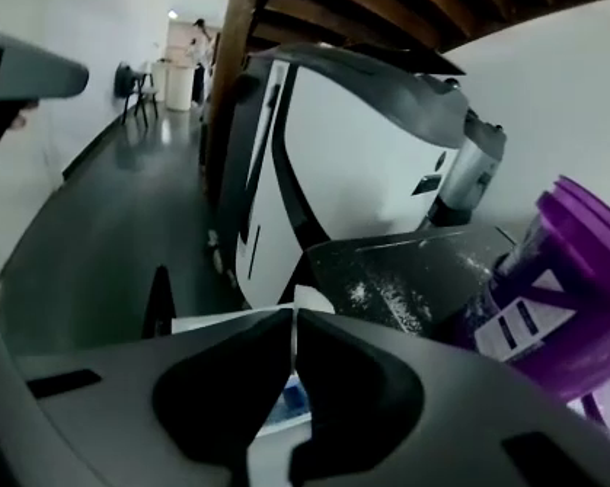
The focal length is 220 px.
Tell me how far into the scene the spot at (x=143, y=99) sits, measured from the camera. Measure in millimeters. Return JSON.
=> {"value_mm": 2159}
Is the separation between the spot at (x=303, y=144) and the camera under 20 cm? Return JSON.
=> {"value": false}
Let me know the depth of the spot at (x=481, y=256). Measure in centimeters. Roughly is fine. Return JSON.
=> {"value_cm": 32}
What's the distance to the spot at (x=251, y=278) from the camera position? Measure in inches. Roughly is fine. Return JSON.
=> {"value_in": 29}
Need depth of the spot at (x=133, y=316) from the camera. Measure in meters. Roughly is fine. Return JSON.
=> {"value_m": 0.82}
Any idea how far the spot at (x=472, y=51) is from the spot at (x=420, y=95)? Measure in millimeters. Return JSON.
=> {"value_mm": 1399}
